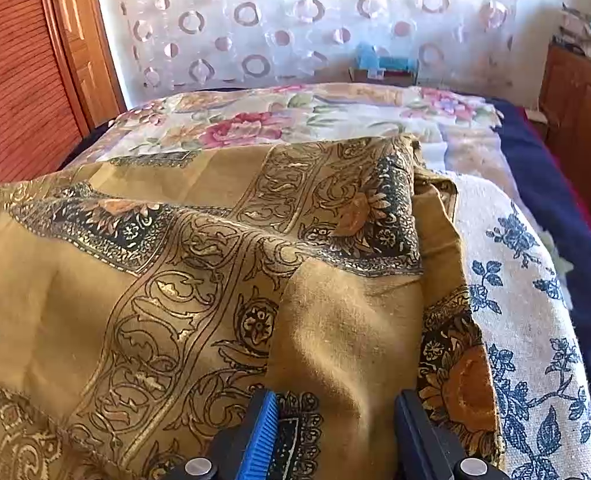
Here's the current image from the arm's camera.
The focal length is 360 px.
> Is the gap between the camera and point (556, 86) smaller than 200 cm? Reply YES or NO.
YES
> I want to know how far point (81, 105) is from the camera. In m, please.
1.070 m
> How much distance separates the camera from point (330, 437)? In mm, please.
95 mm
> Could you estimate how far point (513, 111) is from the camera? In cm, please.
108.1 cm
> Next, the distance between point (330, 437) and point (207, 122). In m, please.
1.145 m
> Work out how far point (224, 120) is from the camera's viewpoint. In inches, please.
43.7 in
